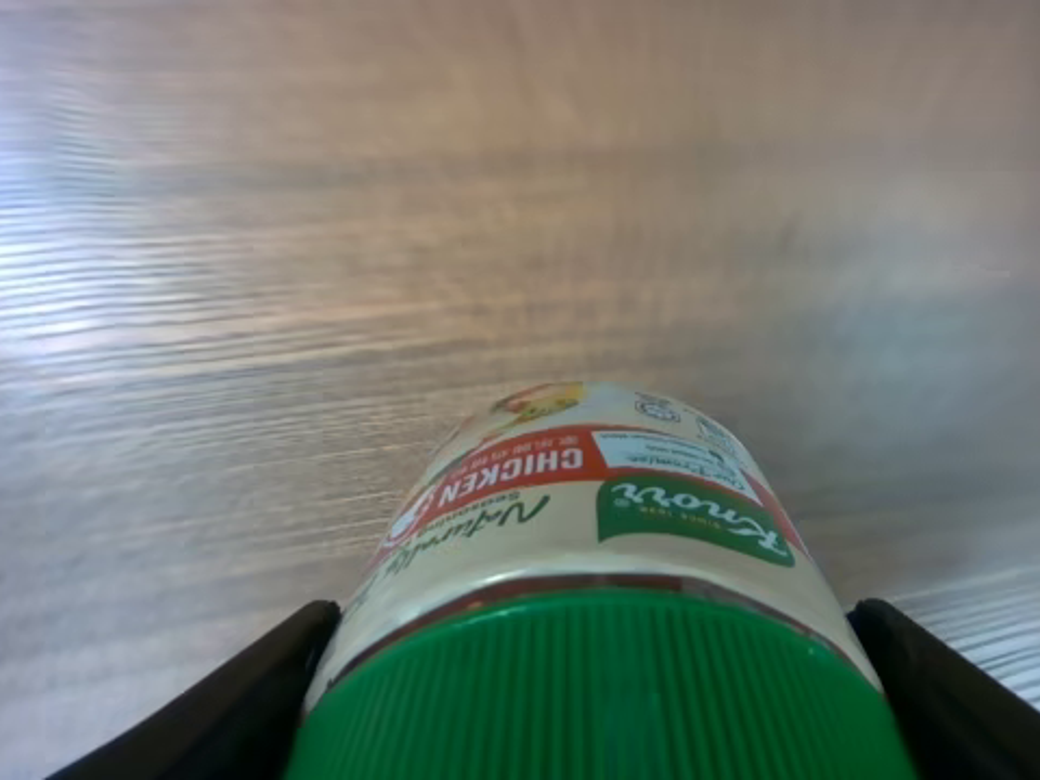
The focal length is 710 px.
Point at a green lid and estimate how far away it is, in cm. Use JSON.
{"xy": [583, 683], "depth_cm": 5.7}
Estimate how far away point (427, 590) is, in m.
0.070
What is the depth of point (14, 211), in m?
0.198
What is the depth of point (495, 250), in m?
0.229
